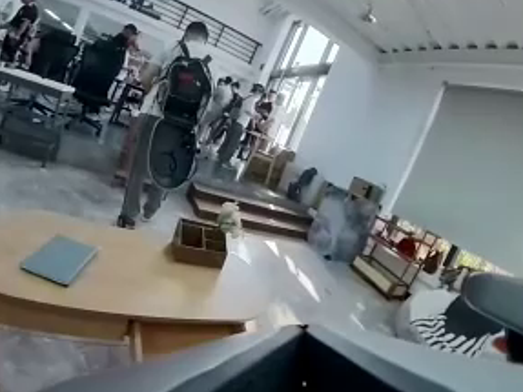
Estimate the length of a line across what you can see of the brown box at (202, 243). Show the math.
Physical size ≈ 21.4 cm
Edge pixels: (174, 238), (226, 248)
Apparent size = √((226 - 174)² + (248 - 238)²) = 53 px
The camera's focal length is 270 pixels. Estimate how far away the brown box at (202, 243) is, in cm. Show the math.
Distance = focal length · physical size / apparent size = 270 · 21.4 / 53 = 109.0 cm
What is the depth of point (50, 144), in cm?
213.9
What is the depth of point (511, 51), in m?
2.186
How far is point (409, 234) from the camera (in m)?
2.782
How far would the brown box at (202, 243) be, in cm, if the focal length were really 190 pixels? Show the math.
Distance = focal length · physical size / apparent size = 190 · 21.4 / 53 = 76.7 cm
